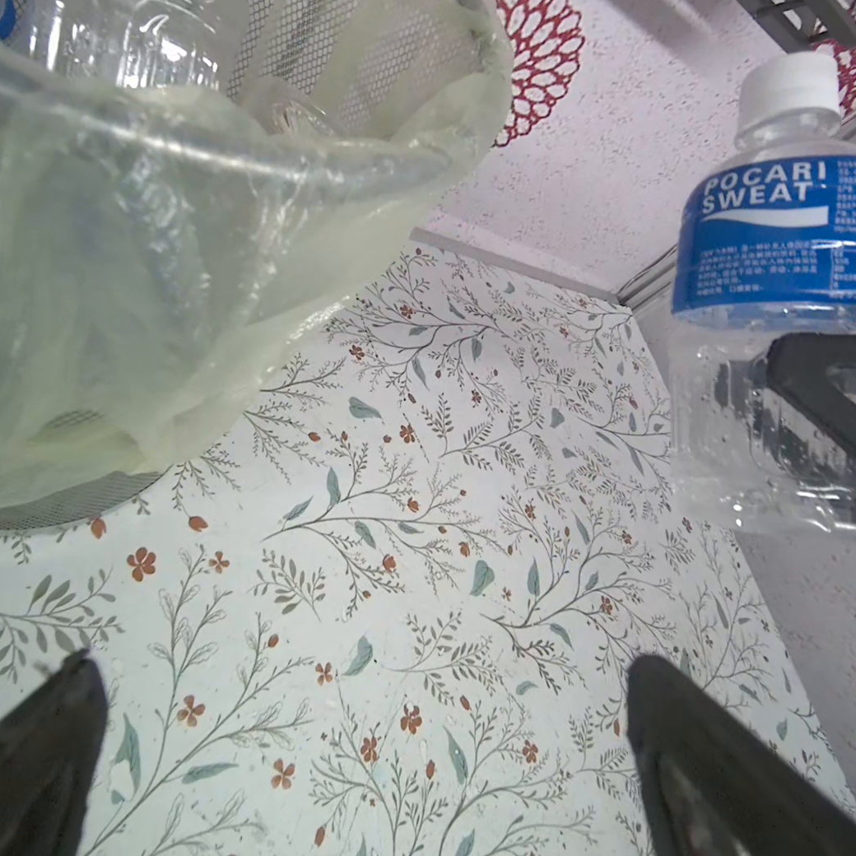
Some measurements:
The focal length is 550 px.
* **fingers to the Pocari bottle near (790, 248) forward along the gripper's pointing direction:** 106 mm
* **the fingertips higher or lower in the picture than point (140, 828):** higher
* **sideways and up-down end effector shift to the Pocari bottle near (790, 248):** right: 127 mm / up: 43 mm
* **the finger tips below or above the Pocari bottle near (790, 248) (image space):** below
